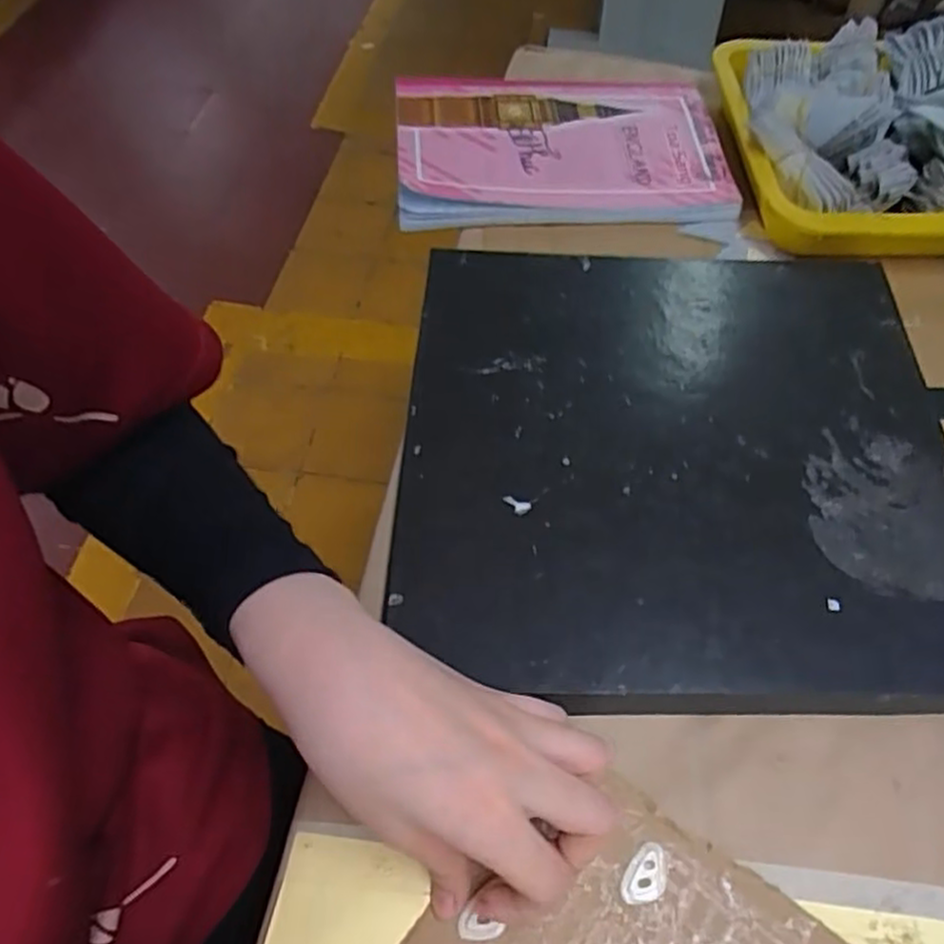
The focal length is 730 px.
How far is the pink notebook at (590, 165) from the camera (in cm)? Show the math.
Edge pixels: (396, 154), (726, 157)
Actual span ≈ 25.8 cm
Span in pixels = √((726 − 396)² + (157 − 154)²) = 330 px
Depth = focal length × actual span / span in pixels = 730 × 25.8 / 330 = 57.1 cm
